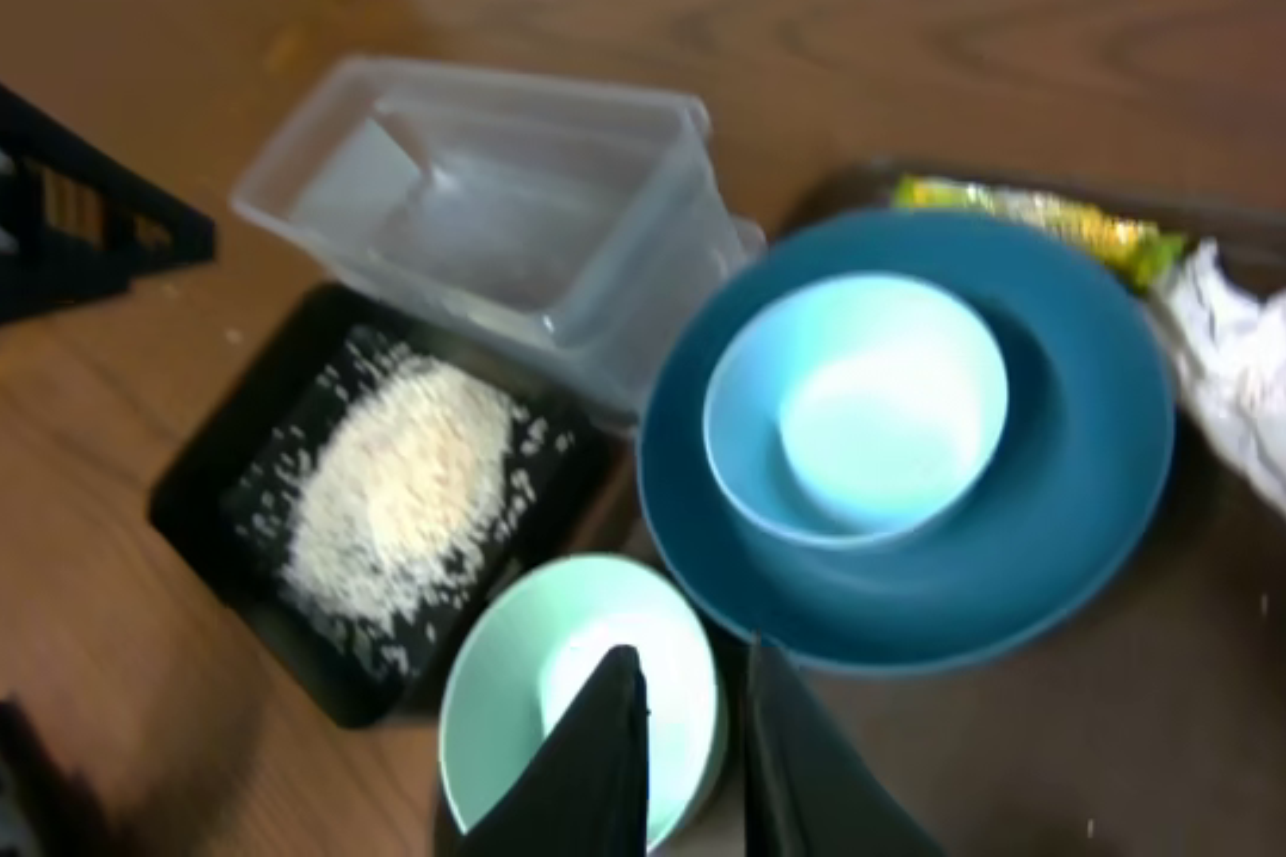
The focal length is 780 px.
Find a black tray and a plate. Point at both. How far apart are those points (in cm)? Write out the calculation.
Black tray: pixel (273, 411), depth ≈ 52.0 cm
Plate: pixel (926, 605), depth ≈ 29.2 cm
Gap across the image ≈ 37.5 cm
Depth gap = 52.0 - 29.2 = 22.8 cm
Distance = sqrt(gap across the image^2 + depth gap^2) = sqrt(37.5^2 + 22.8^2) = 43.9 cm
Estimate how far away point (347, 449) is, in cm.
48.1
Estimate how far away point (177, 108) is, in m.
0.775
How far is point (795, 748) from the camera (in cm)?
6.6
